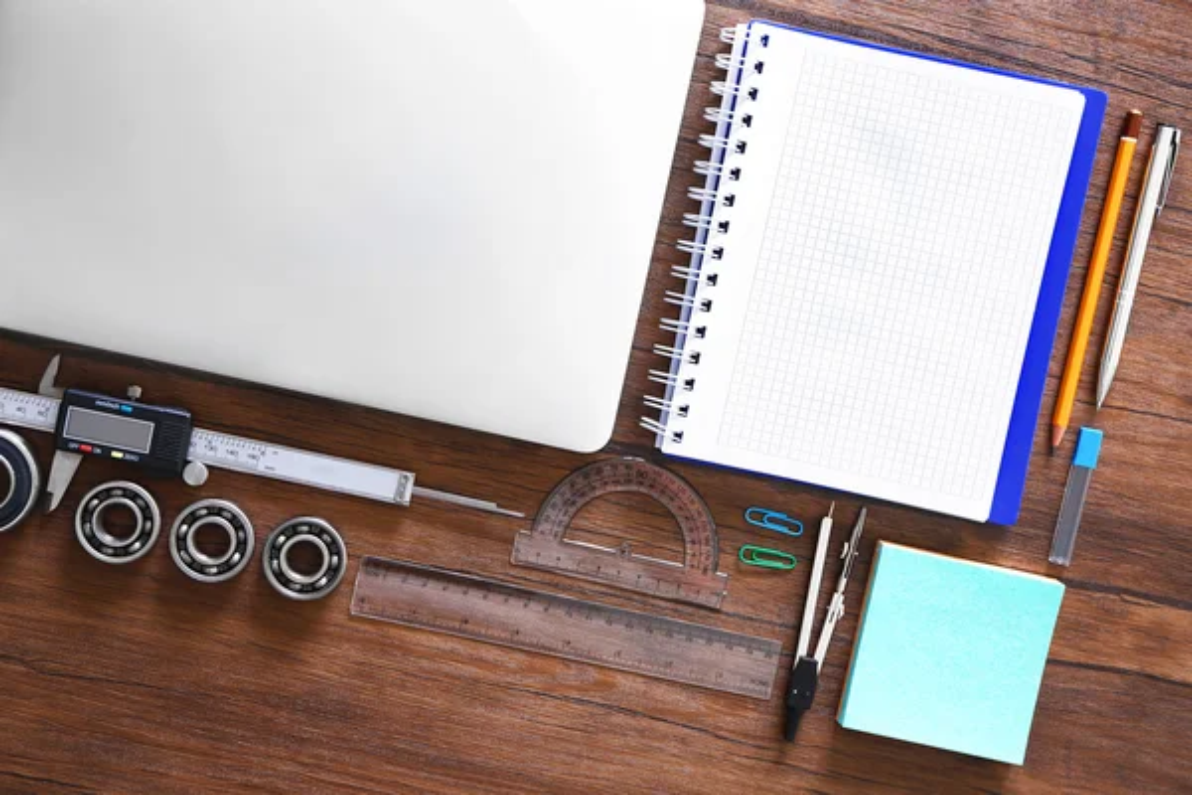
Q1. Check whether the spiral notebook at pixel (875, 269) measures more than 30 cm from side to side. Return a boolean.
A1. False

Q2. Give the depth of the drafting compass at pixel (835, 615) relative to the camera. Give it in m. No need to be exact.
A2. Depth: 0.78 m.

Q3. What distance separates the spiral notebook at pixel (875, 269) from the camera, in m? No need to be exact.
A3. About 0.76 m.

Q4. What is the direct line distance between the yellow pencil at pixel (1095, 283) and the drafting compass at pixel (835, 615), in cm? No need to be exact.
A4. Roughly 21 cm.

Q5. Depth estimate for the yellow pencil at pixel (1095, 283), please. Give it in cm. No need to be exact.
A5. Around 77 cm.

